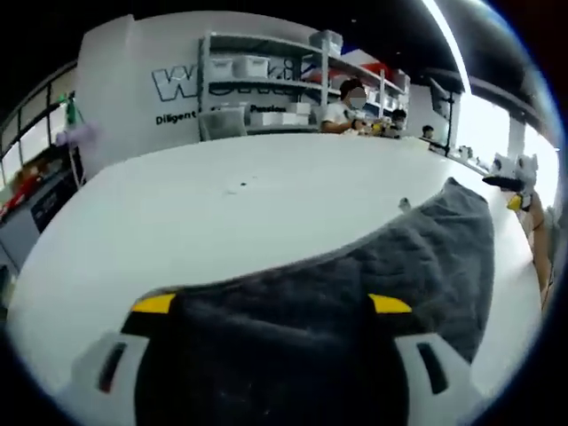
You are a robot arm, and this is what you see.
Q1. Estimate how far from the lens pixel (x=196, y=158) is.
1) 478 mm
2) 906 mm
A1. 1) 478 mm

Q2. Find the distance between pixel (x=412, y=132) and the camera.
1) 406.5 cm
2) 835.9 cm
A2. 1) 406.5 cm

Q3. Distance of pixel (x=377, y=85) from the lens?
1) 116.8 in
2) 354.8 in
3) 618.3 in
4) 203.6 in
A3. 1) 116.8 in

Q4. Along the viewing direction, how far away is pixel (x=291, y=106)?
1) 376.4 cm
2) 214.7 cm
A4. 2) 214.7 cm

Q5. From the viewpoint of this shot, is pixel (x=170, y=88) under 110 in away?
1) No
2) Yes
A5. 2) Yes

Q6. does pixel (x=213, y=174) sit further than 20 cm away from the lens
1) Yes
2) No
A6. 1) Yes

